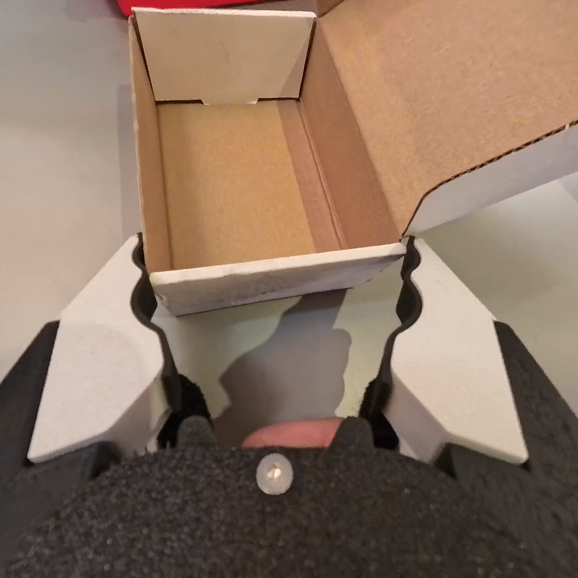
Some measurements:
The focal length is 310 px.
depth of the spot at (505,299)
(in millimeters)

200mm from the camera.

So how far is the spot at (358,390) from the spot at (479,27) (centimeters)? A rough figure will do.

Roughly 17cm.

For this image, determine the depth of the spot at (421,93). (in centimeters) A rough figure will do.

13cm, roughly.

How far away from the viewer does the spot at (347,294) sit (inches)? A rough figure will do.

Looks like 7in.

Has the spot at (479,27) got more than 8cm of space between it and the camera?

Yes

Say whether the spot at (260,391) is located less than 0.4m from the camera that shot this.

Yes

